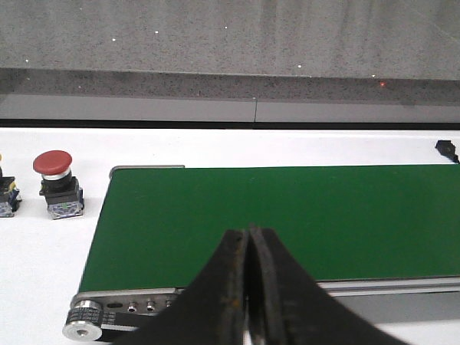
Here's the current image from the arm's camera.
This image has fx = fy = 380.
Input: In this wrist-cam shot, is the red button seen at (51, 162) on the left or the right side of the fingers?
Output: Easy: left.
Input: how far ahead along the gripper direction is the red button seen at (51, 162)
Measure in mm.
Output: Around 288 mm to go.
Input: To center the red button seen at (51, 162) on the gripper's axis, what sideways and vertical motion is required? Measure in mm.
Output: Shift 203 mm to the left and 65 mm down.
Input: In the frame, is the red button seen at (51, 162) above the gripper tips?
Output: Yes.
